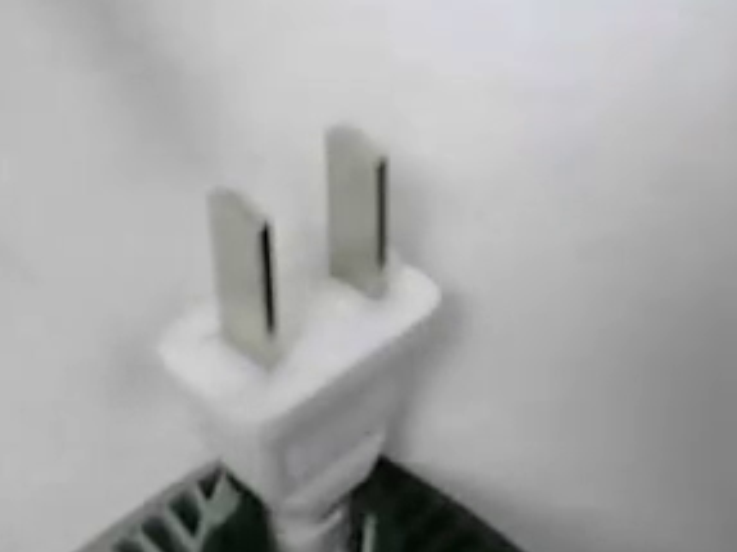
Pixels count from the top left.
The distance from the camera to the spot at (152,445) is 12.3 cm.
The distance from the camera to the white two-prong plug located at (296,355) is 11.0 cm.
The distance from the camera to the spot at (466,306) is 11.6 cm.
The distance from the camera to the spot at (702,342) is 11.9 cm.
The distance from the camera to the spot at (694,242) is 11.3 cm.
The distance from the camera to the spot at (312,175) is 10.7 cm.
